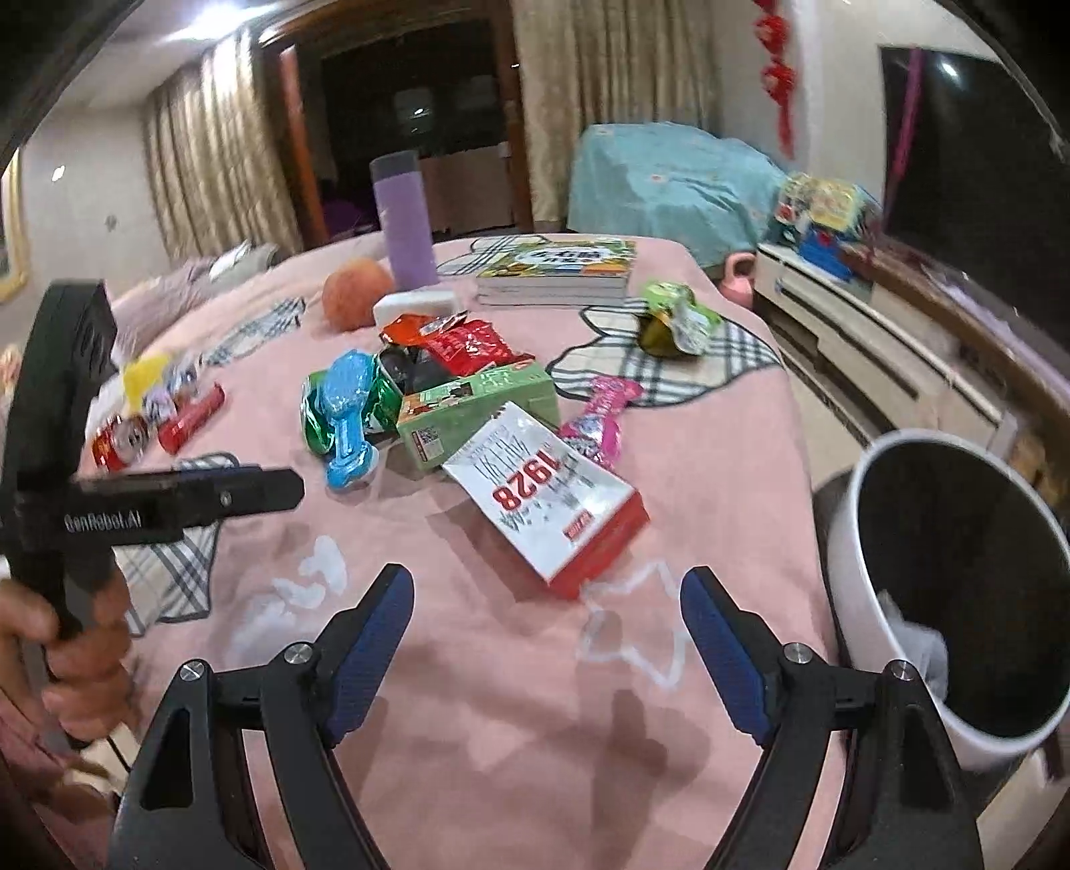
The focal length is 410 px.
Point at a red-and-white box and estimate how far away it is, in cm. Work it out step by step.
Pixel: (549, 496)
Edges: (505, 537), (585, 457)
Apparent size = sqrt((585 - 505)^2 + (537 - 457)^2) = 113 px
True size: about 4.5 cm
Distance from the camera = focal length * true size / apparent size = 410 * 4.5 / 113 = 16.3 cm
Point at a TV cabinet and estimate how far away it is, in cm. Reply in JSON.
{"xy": [890, 349], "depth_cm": 76.8}
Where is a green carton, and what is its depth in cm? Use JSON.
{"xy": [479, 412], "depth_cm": 20.9}
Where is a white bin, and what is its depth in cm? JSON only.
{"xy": [863, 603], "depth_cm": 11.4}
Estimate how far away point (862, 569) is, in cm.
12.0
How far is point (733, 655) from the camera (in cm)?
7.6
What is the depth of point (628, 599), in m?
0.16
